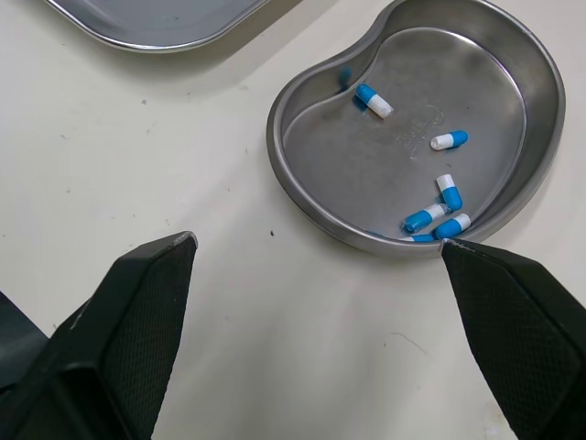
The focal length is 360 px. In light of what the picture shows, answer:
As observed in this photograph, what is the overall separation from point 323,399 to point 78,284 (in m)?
0.109

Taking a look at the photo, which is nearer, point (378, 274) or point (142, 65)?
point (378, 274)

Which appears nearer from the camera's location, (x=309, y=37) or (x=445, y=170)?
(x=445, y=170)

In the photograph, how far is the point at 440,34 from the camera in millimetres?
210

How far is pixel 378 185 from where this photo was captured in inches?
6.78

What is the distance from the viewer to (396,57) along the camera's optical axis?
20.1cm

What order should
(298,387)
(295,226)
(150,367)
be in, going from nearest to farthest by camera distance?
(150,367)
(298,387)
(295,226)

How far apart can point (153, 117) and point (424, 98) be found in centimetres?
14.4

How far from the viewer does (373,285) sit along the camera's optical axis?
6.14 inches

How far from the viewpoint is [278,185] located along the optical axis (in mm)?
170

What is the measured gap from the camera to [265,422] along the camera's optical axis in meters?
0.133

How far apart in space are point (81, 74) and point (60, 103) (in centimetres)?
1.9

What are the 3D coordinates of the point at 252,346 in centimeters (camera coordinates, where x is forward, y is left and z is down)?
(14.2, 1.6, 5.0)

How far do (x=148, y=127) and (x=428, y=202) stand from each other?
5.56 inches

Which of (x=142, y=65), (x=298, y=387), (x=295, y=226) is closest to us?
(x=298, y=387)

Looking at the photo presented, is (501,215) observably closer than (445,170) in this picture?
Yes

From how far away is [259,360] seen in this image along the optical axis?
0.140m

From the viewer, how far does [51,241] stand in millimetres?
150

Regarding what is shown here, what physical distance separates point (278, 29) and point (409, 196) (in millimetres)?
122

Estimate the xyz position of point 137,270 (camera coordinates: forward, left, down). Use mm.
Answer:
(71, 31, 10)

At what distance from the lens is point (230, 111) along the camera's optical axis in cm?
18.2

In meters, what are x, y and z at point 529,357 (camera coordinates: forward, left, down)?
(0.066, -0.045, 0.025)

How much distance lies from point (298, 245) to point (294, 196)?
24mm
